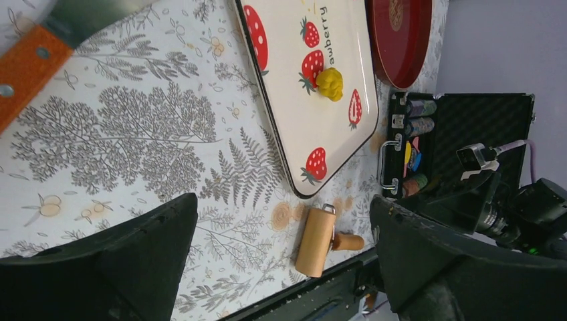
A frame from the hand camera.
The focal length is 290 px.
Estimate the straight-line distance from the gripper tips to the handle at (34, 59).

roughly 6.8in

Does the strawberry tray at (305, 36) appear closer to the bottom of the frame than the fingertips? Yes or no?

no

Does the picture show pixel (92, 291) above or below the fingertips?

below

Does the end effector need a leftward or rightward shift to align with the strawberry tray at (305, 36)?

right

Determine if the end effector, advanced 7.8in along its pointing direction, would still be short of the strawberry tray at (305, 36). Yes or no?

yes

